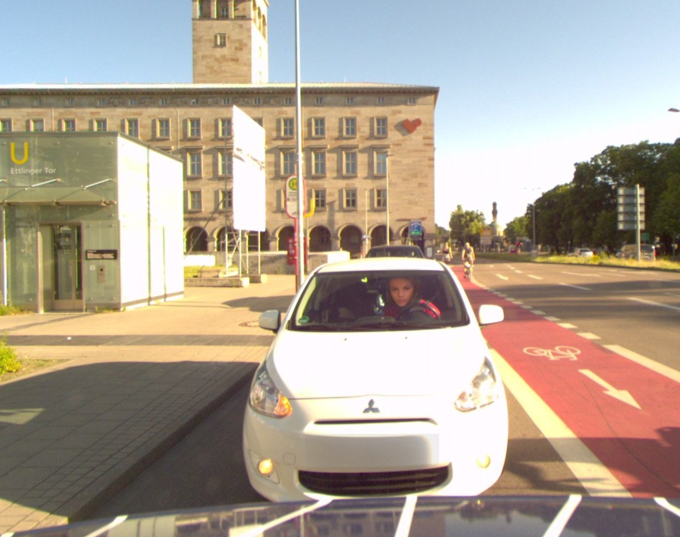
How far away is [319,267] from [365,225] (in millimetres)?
28272

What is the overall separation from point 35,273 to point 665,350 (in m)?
13.3

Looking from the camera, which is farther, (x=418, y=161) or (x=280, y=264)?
(x=418, y=161)

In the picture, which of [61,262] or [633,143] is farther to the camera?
[633,143]

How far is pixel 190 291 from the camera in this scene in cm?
1878

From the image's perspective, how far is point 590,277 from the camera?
21.2m

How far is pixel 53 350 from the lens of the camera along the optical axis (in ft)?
27.7

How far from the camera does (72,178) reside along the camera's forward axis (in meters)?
12.3

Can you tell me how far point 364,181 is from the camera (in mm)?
55793

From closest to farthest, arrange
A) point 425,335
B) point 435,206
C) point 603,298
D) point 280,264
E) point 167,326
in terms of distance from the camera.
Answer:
point 425,335, point 167,326, point 603,298, point 280,264, point 435,206

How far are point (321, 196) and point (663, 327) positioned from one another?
49.8 m

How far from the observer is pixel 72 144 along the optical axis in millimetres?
12250

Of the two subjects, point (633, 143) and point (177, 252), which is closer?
point (177, 252)

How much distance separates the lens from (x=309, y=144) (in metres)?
56.5

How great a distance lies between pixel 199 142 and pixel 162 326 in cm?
5144

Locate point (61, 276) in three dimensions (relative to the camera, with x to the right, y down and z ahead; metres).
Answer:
(-6.74, 0.16, 13.31)

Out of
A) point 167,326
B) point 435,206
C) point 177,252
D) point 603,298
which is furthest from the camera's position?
point 435,206

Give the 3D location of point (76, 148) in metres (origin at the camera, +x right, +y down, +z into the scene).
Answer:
(-5.95, -2.81, 12.27)

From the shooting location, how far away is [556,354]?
7005 mm

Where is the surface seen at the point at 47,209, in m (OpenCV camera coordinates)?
(-6.61, -1.39, 12.41)

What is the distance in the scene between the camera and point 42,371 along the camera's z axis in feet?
23.6

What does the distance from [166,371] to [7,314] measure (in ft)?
25.0

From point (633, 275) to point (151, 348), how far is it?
2096 cm
